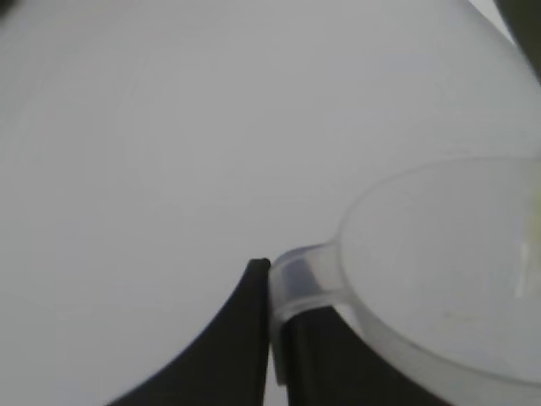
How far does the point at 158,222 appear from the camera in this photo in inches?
19.53

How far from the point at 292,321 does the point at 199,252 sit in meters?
0.40

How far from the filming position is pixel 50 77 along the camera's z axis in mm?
563

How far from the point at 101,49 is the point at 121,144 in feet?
0.45

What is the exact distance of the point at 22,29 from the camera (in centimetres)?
59.2

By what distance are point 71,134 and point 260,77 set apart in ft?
0.79

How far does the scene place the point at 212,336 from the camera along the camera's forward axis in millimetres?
83

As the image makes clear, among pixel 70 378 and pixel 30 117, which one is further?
pixel 30 117

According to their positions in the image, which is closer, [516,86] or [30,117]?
[516,86]

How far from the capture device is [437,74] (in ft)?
1.56

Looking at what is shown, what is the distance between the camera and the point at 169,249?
485 mm

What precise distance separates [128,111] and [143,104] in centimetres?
2.0

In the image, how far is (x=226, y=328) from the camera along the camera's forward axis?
0.280ft

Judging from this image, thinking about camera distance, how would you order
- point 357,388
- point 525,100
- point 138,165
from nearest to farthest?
point 357,388 < point 525,100 < point 138,165

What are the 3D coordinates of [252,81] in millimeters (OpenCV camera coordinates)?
(-28, -129, 513)

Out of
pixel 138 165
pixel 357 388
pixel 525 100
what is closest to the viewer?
pixel 357 388

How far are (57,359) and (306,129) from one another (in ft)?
1.18

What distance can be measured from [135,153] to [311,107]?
212mm

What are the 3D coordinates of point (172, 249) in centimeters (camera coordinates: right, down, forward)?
(-11.5, 6.4, 48.4)

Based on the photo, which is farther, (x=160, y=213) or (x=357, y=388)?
(x=160, y=213)

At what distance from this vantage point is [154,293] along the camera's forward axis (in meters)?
0.47

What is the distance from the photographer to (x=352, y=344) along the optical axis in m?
0.08

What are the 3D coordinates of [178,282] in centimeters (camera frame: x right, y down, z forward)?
(-10.4, 9.7, 47.1)
